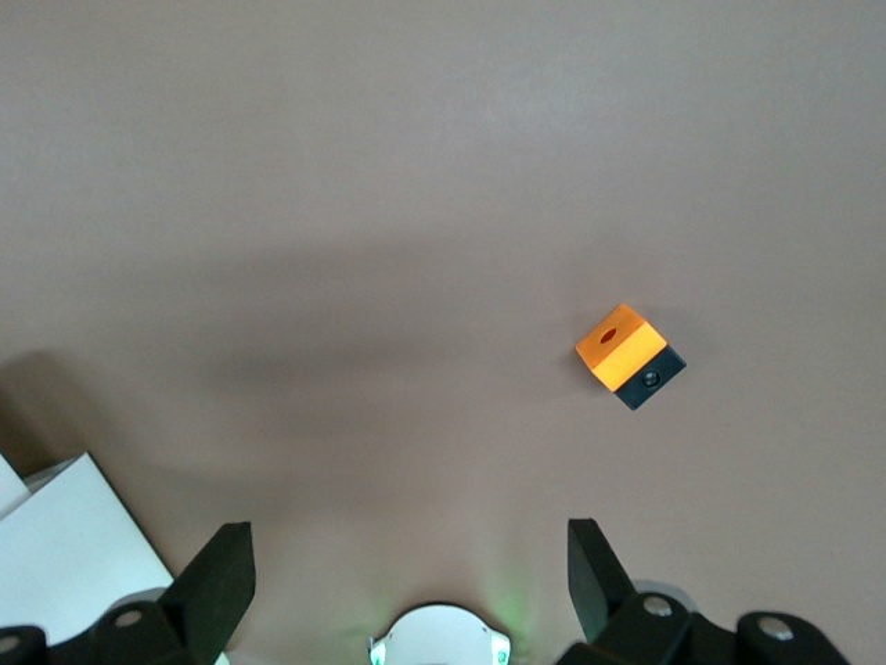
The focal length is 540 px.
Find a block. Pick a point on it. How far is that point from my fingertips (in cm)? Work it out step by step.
Where the fingertips would meet: at (410, 529), depth: about 16.4 cm
Block: at (626, 352), depth: about 52.1 cm
Ahead = object depth - fingertip depth = 52.1 - 16.4 = 35.7 cm
Right of the fingertips: about 18.6 cm
Down from the fingertips: about -4.2 cm
Straight-line distance = sqrt(ahead^2 + right^2 + down^2) = sqrt(35.7^2 + 18.6^2 + (-4.2)^2) = 40.5 cm
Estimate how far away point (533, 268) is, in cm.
57.0
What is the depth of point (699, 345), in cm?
59.7
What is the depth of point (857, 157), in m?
0.54
